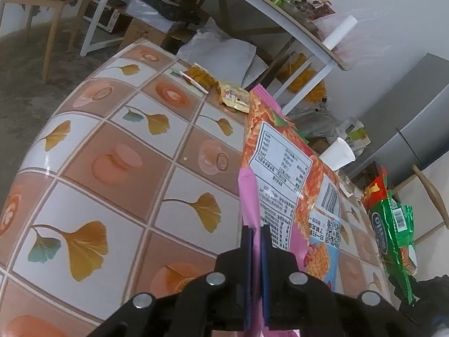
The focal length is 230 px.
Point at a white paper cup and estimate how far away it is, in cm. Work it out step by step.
Pixel: (338, 154)
Endpoints: (329, 146), (346, 164)
Span in pixels = sqrt((346 - 329)**2 + (164 - 146)**2) = 25 px
Physical span ~ 6.1 cm
Depth = focal length * physical span / span in pixels = 230 * 6.1 / 25 = 56.1 cm
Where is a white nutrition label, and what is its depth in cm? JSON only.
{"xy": [280, 166], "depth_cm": 15.1}
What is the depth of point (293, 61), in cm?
159.5
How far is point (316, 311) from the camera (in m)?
0.062
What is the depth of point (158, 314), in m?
0.064
